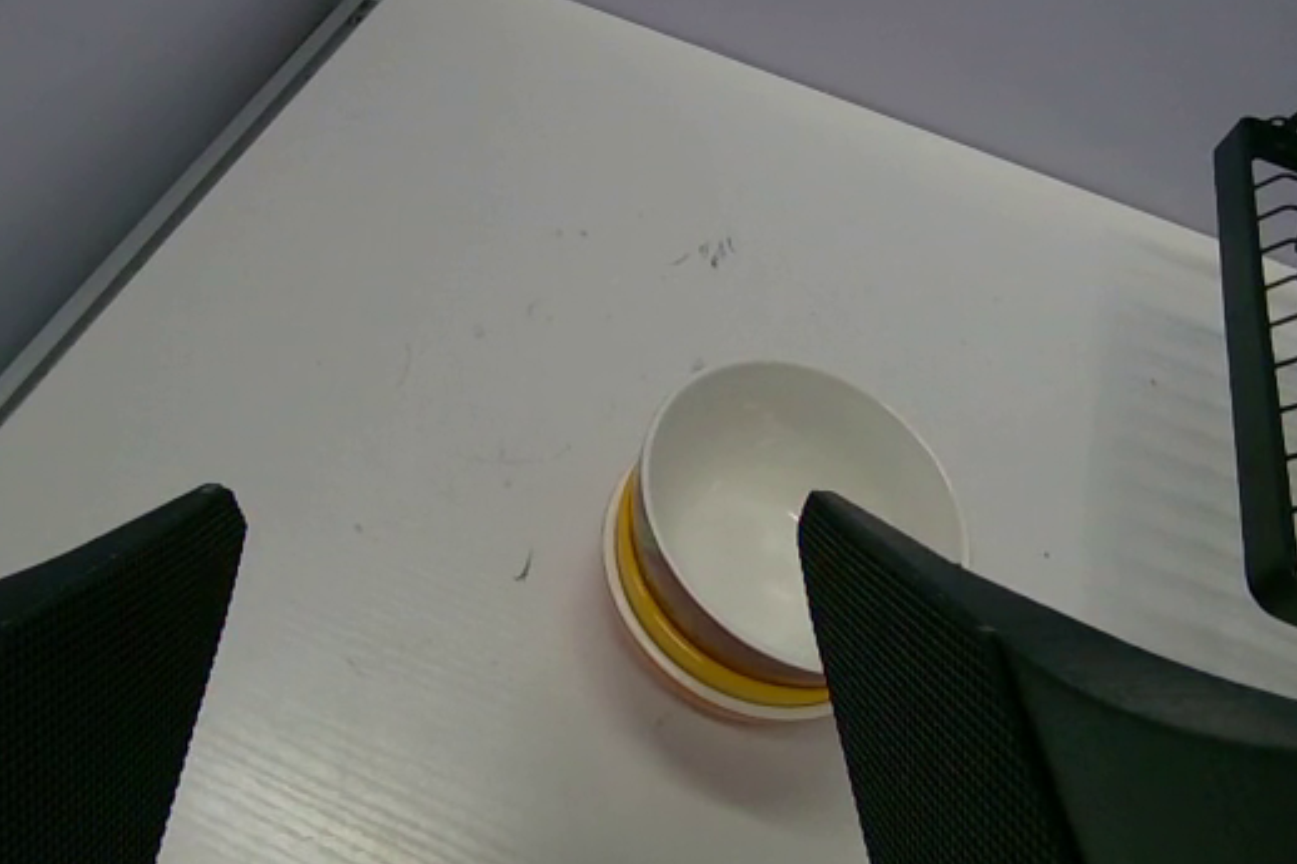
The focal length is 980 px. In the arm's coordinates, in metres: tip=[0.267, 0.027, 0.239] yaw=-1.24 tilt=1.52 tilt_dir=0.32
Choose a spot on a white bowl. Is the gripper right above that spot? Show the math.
White bowl: at (749, 437)
Going straight down, the gripper lands at: (419, 845)
Error right in the image ≈ 0.105 m
Error up in the image ≈ 0.129 m
Image right, in the arm's axes = (cos(yaw), sin(yaw)) = (cos(-1.24), sin(-1.24)) = (0.325, -0.946)
Image up, in the arm's axes = (-sin(yaw), cos(yaw)) = (0.946, 0.325)
Move = error right × image right + error up × image up = 0.105 × (0.325, -0.946) + 0.129 × (0.946, 0.325) = (0.156, -0.057) m
New position = tip + move = (0.267, 0.027) + (0.156, -0.057) = (0.423, -0.030) m
Length of the move = √(0.156² + (-0.057)²) = 0.166 m
Lined up (within 0.02 m)? 0.166 ≥ 0.02, so no
